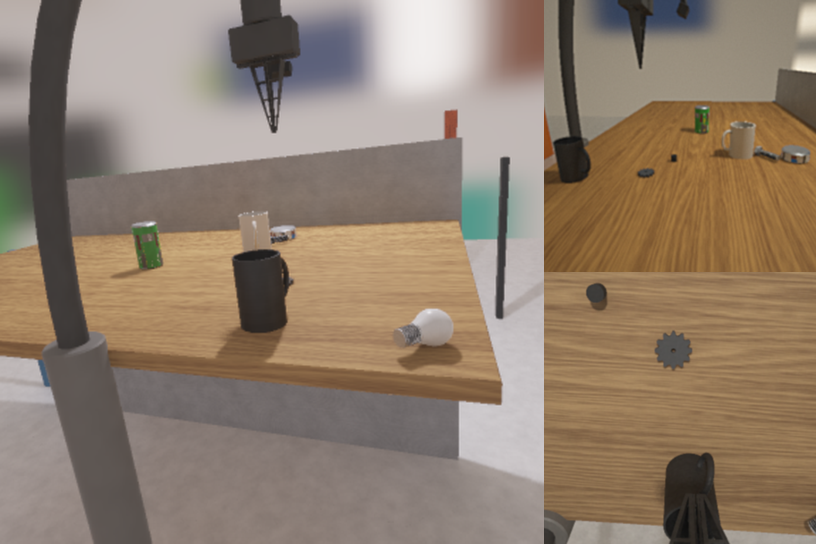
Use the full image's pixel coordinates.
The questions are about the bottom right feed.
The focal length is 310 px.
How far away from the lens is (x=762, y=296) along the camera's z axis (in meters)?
0.395

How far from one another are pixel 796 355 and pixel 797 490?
237 millimetres

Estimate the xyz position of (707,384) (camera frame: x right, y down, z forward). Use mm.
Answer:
(40, -34, 446)

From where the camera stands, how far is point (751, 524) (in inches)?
22.24

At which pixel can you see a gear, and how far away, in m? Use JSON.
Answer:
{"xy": [675, 344], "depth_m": 0.412}

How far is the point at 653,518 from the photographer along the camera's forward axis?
557mm

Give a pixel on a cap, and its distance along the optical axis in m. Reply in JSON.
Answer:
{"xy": [596, 292], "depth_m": 0.370}

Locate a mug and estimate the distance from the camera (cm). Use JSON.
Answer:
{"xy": [688, 480], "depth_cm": 43.6}

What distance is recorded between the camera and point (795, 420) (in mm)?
473

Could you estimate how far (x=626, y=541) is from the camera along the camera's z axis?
1869 mm

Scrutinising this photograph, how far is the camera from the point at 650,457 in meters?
0.500

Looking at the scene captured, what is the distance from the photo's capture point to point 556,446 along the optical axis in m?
0.489

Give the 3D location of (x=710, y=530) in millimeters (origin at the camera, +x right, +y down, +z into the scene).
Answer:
(42, 171, 433)

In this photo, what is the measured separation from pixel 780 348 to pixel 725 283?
11.5 centimetres

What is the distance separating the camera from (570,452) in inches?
19.46
